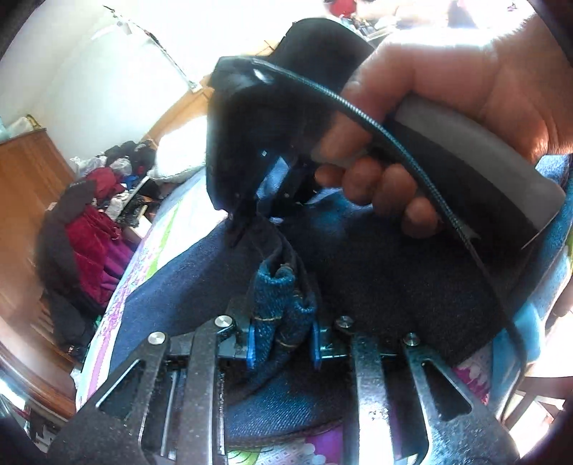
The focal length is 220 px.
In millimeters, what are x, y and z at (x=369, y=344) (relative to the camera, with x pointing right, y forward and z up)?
(30, 63, -39)

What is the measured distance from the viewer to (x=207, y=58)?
119.2 centimetres

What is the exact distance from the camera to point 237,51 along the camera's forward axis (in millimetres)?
1211

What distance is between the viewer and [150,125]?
132.8 cm

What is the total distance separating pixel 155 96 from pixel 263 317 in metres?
1.812

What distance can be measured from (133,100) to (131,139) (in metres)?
0.321

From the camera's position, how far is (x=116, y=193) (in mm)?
1100

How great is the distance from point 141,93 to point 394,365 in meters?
1.921

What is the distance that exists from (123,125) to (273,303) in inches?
75.07

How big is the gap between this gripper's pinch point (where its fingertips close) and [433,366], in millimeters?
96

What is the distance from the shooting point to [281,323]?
8.7 centimetres

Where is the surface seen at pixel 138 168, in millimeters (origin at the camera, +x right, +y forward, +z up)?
(-961, 1225, 414)

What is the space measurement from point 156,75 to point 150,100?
0.693 ft

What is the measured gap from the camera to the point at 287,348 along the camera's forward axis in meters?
0.085

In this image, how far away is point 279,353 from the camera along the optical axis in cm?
8.6

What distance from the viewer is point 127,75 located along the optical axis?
1.075m

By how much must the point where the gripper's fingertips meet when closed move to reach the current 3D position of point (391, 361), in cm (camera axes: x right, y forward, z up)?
(3.9, -7.0, -1.1)

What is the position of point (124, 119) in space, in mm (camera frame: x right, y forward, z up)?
(-1226, 1239, 866)

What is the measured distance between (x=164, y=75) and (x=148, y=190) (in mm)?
911

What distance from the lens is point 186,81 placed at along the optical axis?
4.071 ft
